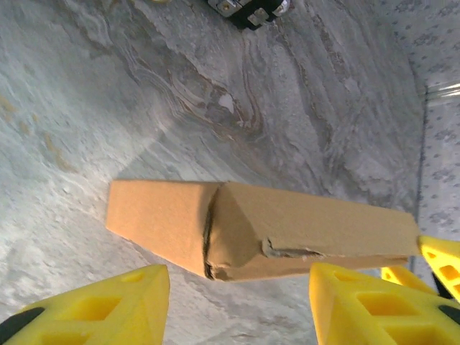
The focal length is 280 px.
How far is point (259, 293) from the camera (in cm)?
31.9
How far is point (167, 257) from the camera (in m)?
0.136
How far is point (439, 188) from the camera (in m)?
0.721
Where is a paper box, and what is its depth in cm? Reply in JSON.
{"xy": [228, 231], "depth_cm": 10.8}
